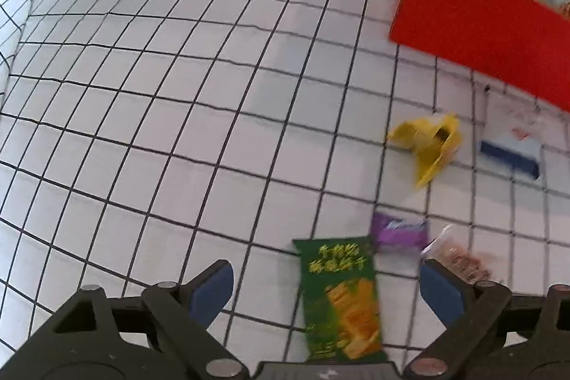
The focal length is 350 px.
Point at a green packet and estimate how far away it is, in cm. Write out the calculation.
Position in the image: (341, 304)
Endpoints: (302, 306), (378, 296)
Apparent size = √((378 − 302)² + (306 − 296)²) = 77 px
True size ≈ 4.7 cm
Distance from the camera = focal length × true size ÷ apparent size = 350 × 4.7 ÷ 77 = 21.4 cm
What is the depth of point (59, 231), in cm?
20.5
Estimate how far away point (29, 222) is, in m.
0.202
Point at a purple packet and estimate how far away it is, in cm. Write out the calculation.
Position in the image: (398, 232)
Endpoints: (369, 229), (429, 240)
Apparent size = √((429 − 369)² + (240 − 229)²) = 61 px
True size ≈ 4.2 cm
Distance from the camera = focal length × true size ÷ apparent size = 350 × 4.2 ÷ 61 = 24.1 cm
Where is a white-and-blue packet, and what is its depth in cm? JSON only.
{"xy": [511, 150], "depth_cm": 25.9}
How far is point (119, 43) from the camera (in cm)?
27.7
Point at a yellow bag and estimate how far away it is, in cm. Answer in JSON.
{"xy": [431, 144], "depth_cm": 23.0}
